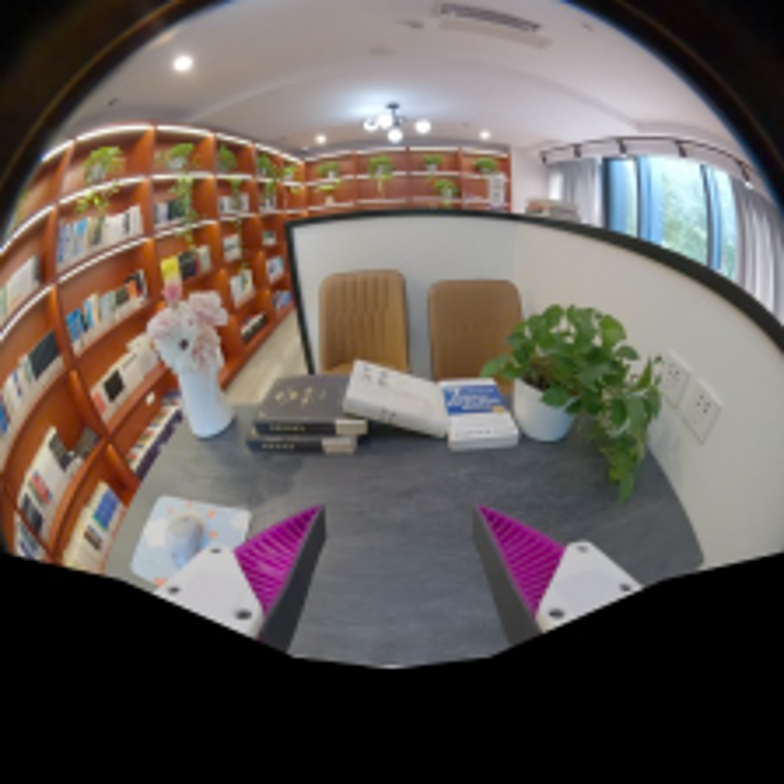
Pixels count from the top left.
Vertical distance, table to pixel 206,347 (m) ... 0.226
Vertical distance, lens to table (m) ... 0.429
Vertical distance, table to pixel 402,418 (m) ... 0.056
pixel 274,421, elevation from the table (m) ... 0.062
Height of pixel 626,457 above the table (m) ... 0.064
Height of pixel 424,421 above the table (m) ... 0.044
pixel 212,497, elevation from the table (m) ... 0.000
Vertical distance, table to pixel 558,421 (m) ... 0.059
